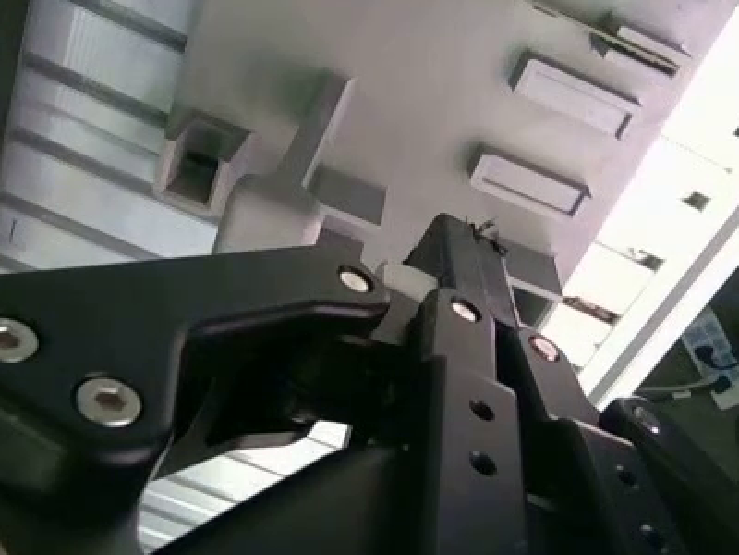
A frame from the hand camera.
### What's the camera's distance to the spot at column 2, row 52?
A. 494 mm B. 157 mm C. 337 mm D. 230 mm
C.

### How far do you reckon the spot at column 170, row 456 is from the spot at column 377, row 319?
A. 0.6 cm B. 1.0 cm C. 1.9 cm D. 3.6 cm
D.

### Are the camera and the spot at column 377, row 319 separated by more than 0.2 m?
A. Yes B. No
B.

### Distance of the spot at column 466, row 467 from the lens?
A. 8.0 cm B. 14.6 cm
A.

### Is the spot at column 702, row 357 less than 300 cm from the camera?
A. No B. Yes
B.

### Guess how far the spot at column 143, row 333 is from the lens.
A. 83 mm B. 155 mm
A.

